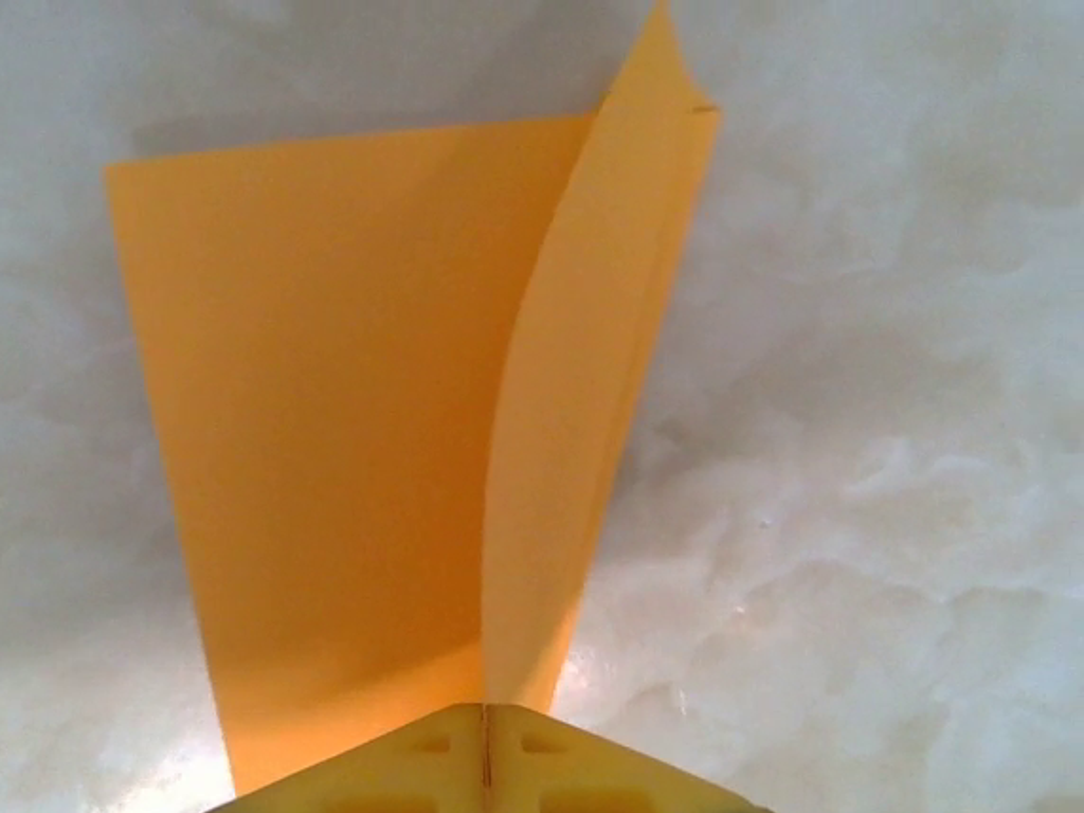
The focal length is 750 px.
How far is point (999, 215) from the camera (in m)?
0.116
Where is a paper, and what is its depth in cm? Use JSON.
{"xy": [395, 326], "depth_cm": 10.6}
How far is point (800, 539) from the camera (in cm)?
12.3
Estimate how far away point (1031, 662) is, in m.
0.135
